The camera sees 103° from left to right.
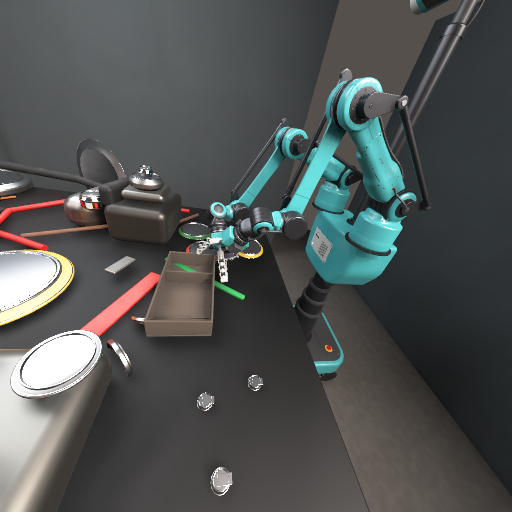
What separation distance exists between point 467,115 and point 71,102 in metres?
2.805

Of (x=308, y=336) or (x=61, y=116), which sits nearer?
(x=308, y=336)

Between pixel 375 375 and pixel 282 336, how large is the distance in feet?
4.435

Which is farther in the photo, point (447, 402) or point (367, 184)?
point (447, 402)

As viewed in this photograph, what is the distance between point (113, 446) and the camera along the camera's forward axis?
34.4 cm

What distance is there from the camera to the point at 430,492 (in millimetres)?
1014

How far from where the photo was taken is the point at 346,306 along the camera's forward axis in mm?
2038

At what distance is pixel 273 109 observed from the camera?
66.16 inches

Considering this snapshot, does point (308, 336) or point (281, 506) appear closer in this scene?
point (281, 506)

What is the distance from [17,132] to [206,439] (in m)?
2.434

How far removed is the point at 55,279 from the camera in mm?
562

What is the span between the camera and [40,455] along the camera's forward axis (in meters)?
0.258

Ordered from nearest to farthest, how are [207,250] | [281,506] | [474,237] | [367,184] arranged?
[281,506]
[367,184]
[207,250]
[474,237]

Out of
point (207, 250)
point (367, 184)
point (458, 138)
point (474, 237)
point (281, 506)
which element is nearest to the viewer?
point (281, 506)

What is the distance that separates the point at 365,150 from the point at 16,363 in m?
0.843

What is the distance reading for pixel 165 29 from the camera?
134.6 centimetres

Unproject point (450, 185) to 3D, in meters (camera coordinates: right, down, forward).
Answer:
(1.396, -0.506, 1.456)

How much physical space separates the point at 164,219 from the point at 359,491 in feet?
2.848

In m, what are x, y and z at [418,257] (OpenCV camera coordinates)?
(1.311, 0.012, 1.637)

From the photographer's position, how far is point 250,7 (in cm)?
134.3

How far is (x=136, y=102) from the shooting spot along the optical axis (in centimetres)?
153.5

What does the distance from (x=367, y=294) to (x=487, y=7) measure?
2.209 metres

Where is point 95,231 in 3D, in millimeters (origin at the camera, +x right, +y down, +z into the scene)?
(-657, -100, 830)
